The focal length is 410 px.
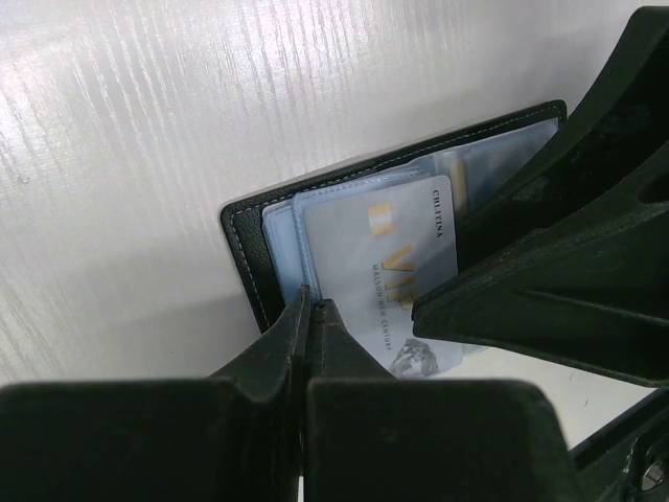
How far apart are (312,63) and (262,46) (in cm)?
1.7

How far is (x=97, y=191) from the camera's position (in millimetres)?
118

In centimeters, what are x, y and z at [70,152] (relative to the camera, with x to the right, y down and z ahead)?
(-7.4, -2.9, 11.2)

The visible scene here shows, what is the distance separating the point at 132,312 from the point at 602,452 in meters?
0.342

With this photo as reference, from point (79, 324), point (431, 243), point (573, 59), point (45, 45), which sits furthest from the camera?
point (573, 59)

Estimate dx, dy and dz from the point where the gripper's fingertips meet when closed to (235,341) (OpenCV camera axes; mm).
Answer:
(-31, 13, 1)

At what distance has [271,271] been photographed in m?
0.145

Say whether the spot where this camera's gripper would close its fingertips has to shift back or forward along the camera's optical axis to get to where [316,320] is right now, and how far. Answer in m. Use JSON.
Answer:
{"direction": "back", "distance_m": 0.031}

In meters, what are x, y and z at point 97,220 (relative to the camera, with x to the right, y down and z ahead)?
(-0.071, -0.011, 0.120)

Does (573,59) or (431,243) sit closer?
(431,243)

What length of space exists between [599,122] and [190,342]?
0.156 meters

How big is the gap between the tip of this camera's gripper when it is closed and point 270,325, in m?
0.020

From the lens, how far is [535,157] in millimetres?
149

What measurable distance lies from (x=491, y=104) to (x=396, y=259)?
0.079 meters

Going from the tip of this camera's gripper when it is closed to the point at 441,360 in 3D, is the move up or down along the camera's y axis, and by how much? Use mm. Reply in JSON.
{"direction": "down", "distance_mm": 26}

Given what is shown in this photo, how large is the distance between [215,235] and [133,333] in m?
0.042

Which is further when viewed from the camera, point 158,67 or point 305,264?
point 305,264

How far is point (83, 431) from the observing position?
0.102ft

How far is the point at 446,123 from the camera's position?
162 millimetres

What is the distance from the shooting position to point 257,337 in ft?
0.502

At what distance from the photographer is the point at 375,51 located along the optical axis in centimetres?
14.2

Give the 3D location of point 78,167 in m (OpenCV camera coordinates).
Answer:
(-0.073, -0.025, 0.114)

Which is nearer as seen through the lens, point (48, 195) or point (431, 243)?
point (48, 195)

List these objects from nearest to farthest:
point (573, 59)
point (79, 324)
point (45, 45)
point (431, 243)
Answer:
point (45, 45) → point (79, 324) → point (431, 243) → point (573, 59)

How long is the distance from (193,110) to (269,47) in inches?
1.21

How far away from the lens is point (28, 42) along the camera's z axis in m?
0.102

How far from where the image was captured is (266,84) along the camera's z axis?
129 millimetres
